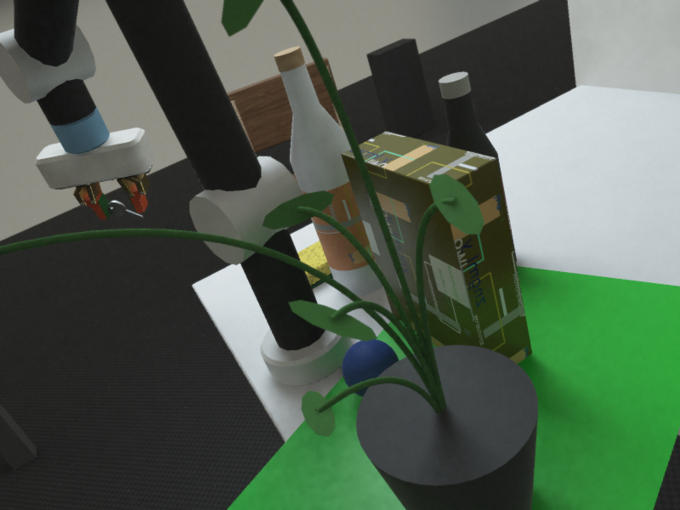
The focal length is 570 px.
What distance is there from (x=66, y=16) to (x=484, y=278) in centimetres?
48.0

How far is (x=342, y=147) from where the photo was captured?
0.64 meters

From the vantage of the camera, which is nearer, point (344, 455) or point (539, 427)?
point (539, 427)

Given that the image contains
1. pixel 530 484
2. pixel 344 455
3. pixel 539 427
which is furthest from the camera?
pixel 344 455

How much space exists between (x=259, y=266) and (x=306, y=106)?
0.627ft

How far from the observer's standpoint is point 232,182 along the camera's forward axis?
0.51 m

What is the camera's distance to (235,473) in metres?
1.67

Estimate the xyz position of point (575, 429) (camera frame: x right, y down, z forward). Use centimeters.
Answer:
(19.1, 14.1, 45.8)

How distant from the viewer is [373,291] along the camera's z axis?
0.72m

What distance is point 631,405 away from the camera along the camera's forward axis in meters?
0.46

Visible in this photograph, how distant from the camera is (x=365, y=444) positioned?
14.55 inches

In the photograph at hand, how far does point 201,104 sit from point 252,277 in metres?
0.17

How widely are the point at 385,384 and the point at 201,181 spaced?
25.3 cm

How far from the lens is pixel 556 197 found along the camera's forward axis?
0.78 metres

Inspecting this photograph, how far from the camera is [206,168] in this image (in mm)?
508

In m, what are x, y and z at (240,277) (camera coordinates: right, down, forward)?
(-0.151, 0.034, 0.860)

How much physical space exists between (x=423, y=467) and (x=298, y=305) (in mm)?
136

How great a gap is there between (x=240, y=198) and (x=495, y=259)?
23.0cm

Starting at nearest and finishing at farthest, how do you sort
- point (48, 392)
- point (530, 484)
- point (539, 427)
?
point (530, 484)
point (539, 427)
point (48, 392)

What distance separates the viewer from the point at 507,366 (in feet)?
1.28

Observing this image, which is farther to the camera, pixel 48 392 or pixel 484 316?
pixel 48 392

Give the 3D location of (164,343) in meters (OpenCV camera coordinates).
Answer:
(-0.745, 0.377, 2.407)

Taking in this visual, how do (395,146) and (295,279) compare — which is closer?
(395,146)
